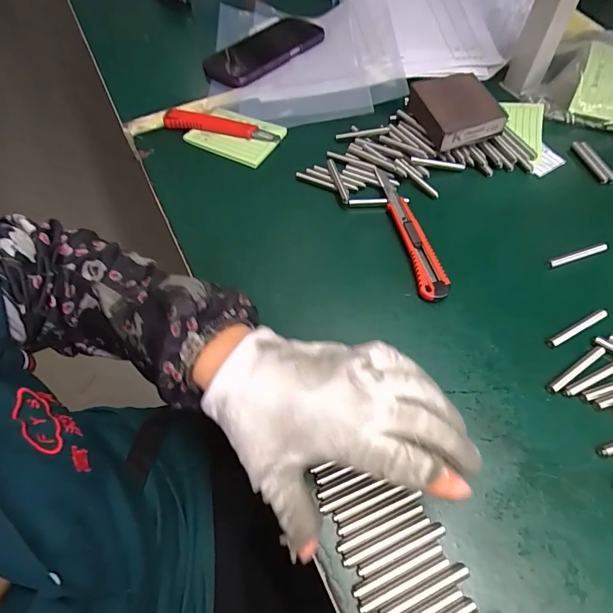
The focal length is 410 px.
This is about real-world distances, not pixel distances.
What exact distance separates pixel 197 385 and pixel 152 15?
1.038 metres

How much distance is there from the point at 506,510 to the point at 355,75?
1.580 feet

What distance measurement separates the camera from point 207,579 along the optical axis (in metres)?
0.390

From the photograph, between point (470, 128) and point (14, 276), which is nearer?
point (14, 276)

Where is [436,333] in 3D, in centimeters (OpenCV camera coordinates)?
(10.6, 2.2, 33.1)

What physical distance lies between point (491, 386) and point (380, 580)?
15.3 cm

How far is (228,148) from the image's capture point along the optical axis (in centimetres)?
44.8

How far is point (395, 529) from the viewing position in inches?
9.87

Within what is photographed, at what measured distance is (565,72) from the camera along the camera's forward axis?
18.40 inches

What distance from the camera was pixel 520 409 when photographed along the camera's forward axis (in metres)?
0.294

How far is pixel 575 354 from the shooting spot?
0.314m

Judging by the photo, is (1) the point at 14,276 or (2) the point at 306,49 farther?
(2) the point at 306,49

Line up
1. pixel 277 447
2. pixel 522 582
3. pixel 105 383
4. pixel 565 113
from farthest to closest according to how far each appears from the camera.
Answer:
pixel 105 383
pixel 565 113
pixel 522 582
pixel 277 447

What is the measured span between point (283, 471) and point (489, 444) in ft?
0.504

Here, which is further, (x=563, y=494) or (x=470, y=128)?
(x=470, y=128)

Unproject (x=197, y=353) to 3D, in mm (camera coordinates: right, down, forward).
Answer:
(-65, 28, 243)

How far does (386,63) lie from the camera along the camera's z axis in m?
0.501

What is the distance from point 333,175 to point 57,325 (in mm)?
282

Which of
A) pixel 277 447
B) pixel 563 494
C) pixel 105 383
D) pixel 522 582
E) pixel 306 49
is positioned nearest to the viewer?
pixel 277 447

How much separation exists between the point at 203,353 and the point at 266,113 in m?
0.351

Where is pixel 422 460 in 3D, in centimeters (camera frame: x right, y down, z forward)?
(6.0, 8.0, 21.2)

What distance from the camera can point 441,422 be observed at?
22.7cm

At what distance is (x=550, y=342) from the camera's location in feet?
1.041
